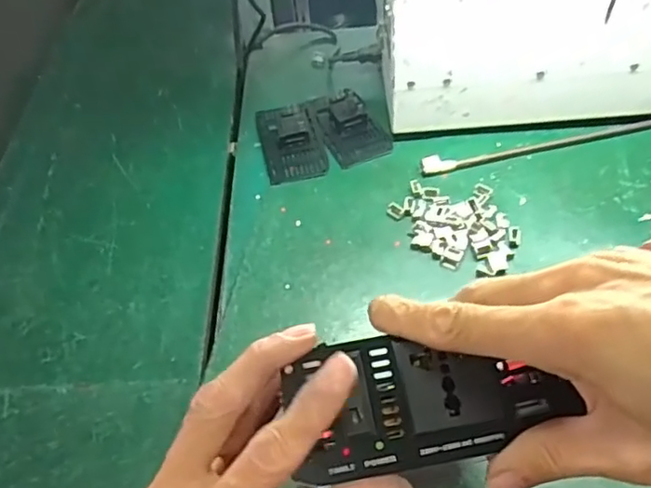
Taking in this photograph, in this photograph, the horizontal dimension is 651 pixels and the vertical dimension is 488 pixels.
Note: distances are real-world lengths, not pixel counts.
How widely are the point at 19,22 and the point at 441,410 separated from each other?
3.654ft

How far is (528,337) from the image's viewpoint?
22.9cm

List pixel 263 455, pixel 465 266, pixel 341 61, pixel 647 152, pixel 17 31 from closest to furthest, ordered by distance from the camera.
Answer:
1. pixel 263 455
2. pixel 465 266
3. pixel 647 152
4. pixel 341 61
5. pixel 17 31

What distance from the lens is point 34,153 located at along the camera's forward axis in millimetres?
772

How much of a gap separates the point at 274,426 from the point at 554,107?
59.3cm

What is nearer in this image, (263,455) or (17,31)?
(263,455)

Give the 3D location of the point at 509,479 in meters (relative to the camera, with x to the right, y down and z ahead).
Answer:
(0.075, 0.096, 0.249)

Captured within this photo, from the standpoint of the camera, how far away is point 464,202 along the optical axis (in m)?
0.645

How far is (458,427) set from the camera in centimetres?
25.6

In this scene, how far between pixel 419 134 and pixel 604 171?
0.207m

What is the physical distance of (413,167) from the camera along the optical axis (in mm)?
694

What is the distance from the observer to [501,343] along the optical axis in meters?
0.236

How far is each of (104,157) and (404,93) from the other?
1.214ft

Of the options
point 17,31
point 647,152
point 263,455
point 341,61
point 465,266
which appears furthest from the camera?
point 17,31

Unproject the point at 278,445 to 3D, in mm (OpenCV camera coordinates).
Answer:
(-18, 77, 232)

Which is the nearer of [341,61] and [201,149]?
[201,149]

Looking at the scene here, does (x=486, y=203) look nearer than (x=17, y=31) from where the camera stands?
Yes

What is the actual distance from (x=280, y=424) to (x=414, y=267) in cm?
39.1

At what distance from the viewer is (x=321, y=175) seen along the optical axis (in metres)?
0.704

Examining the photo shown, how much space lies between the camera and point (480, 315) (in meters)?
0.243

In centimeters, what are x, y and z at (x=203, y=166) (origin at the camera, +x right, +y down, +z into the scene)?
(-14.4, -9.2, 73.4)

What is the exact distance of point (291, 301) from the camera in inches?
23.29

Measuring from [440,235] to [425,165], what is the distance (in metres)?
0.103
